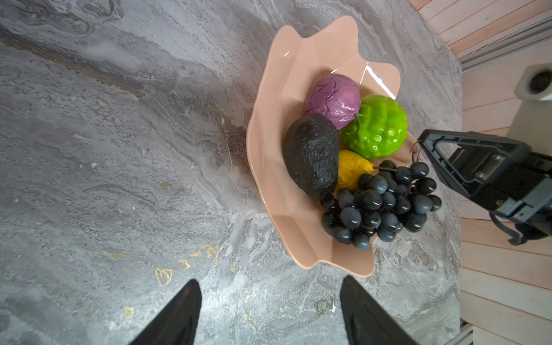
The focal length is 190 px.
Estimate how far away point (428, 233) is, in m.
0.43
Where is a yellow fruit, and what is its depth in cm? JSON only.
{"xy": [355, 166], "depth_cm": 21.8}
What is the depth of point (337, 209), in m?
0.21
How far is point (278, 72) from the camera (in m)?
0.18
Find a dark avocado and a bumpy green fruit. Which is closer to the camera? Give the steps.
Dark avocado: at (311, 143), depth: about 18.8 cm
Bumpy green fruit: at (374, 134), depth: about 21.3 cm
Comparison: 18.8 < 21.3
Closer to the camera: dark avocado
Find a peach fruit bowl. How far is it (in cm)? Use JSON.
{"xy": [302, 60], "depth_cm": 20.1}
